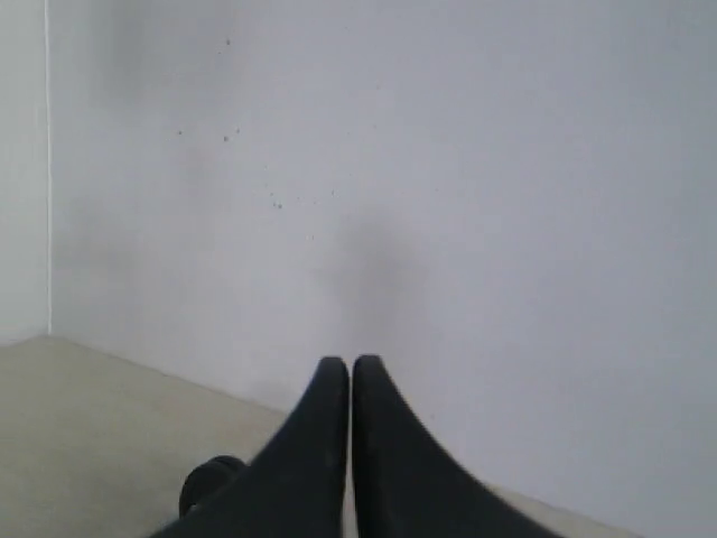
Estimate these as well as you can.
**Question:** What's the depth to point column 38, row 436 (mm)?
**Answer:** 758

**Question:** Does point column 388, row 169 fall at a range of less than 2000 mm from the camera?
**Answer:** Yep.

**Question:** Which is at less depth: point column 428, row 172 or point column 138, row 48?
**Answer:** point column 428, row 172

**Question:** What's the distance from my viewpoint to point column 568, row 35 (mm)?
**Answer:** 611

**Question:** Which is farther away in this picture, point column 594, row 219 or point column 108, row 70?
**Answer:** point column 108, row 70

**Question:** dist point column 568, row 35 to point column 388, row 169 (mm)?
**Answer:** 261

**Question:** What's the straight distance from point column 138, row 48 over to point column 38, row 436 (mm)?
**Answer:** 605

